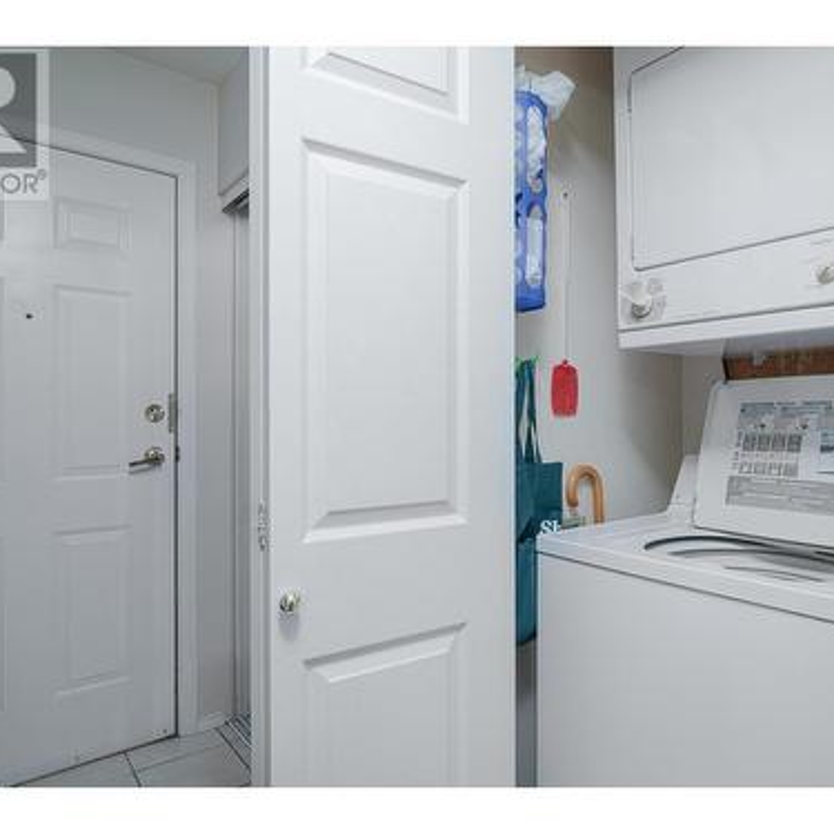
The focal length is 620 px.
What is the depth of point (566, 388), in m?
1.79
